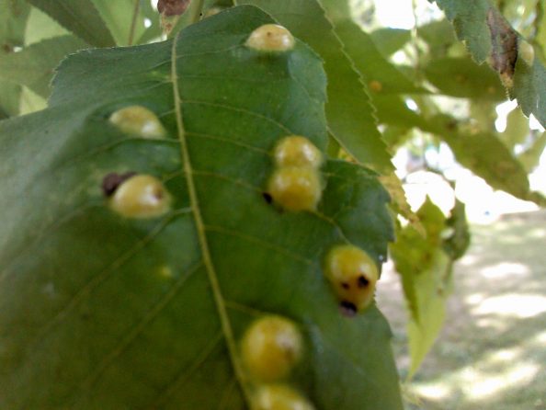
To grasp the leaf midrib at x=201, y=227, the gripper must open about 0.001 meters.
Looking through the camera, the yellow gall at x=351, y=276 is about 0.112 meters away.
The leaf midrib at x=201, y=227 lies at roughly 0.112 meters from the camera.
